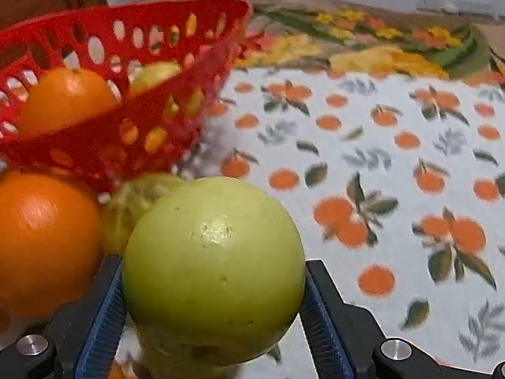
### Sliding the green fruit seen at (214, 260) straight sideways in the image until it meets the large orange seen at (36, 235), which direction would it travel: left or right?
[A] left
[B] right
A

### Is the sign of range_to(the green fruit seen at (214, 260)) minus range_to(the large orange seen at (36, 235)) negative or positive?
[A] negative
[B] positive
A

### Say the large orange seen at (36, 235) is blown leftward. Does it drift toward the edge or the middle of the image?
[A] the middle
[B] the edge
B

### The red perforated basket seen at (153, 128) would end up on which side, right or left, if the picture were turned through 180°?
[A] right
[B] left
A

### Towing the large orange seen at (36, 235) and the green fruit seen at (214, 260) away from the lens together, is the green fruit seen at (214, 260) the trailing one?
[A] no
[B] yes
B

### Which side of the red perforated basket seen at (153, 128) do I nudge, right or left, so it ends up farther from the middle of the image?
[A] right
[B] left
A

